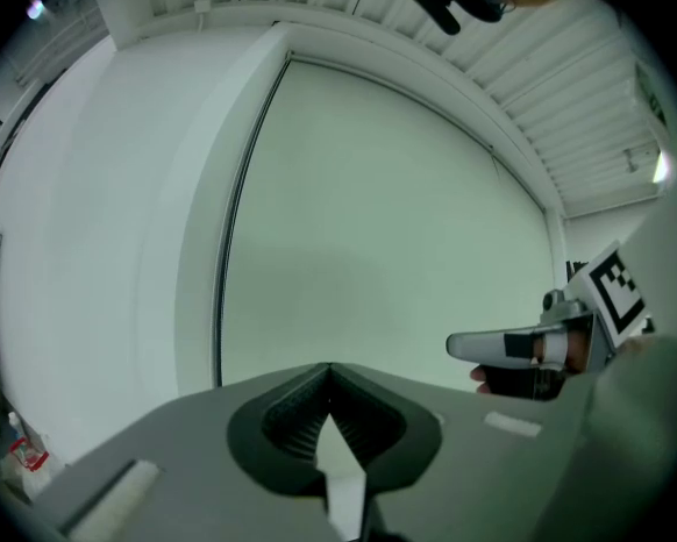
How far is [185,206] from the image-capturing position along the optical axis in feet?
0.888

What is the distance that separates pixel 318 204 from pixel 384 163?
0.368 m

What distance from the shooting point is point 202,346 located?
34.5 centimetres

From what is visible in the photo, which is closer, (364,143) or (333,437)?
(333,437)

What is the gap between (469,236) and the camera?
2.549ft

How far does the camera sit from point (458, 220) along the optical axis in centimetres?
76.7

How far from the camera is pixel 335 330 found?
20.53 inches

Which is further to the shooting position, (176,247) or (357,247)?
(357,247)

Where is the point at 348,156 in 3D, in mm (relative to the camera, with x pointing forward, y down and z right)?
(625, -450, 43)

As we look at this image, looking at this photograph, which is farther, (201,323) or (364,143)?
(364,143)

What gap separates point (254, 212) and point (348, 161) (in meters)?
0.404

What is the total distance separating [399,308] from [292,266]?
392 mm

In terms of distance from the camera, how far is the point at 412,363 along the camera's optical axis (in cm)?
58.8

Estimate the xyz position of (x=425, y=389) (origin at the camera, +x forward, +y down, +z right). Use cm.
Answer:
(6.4, 5.2, 3.9)

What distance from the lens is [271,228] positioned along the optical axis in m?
0.504

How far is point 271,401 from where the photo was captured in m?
0.055

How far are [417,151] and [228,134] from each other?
0.821 metres

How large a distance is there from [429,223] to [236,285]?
75.9 cm

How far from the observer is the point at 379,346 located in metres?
0.557

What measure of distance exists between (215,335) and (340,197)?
0.585m

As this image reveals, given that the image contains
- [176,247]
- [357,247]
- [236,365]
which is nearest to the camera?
[176,247]

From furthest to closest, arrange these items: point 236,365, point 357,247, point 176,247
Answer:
point 357,247, point 236,365, point 176,247

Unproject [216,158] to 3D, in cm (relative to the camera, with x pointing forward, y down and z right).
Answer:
(32.8, -27.5, -28.7)
